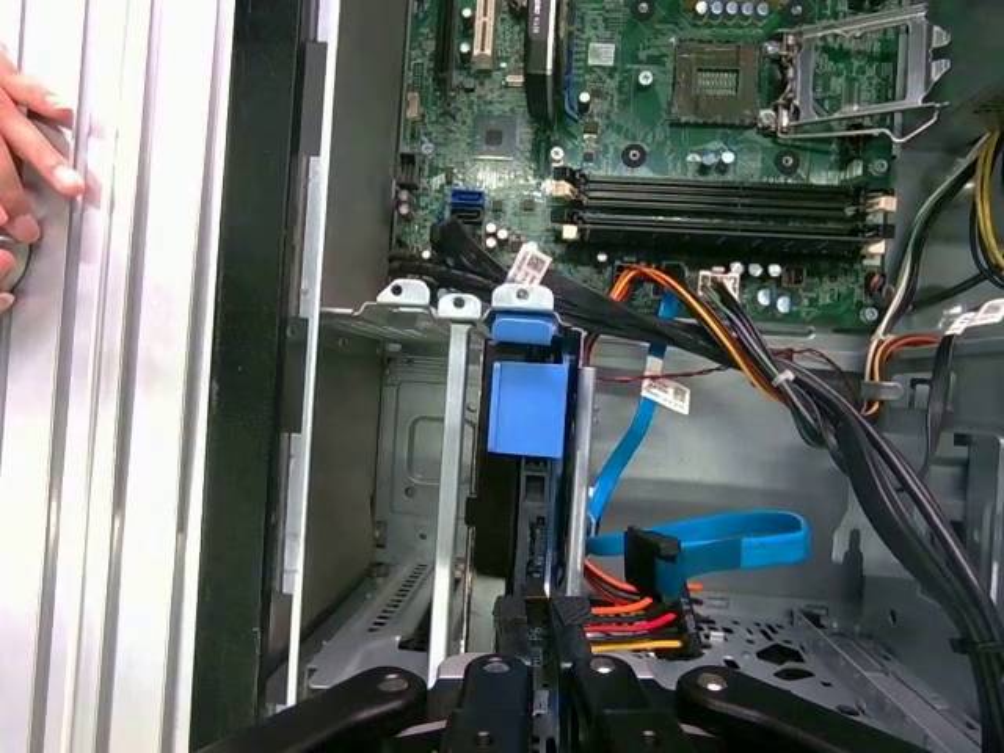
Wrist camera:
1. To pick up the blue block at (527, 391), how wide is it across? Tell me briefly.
It measures about 2.1 centimetres.
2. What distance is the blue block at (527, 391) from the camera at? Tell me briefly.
The depth is 17.7 centimetres.
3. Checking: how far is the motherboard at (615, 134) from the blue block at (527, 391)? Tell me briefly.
19.6 centimetres
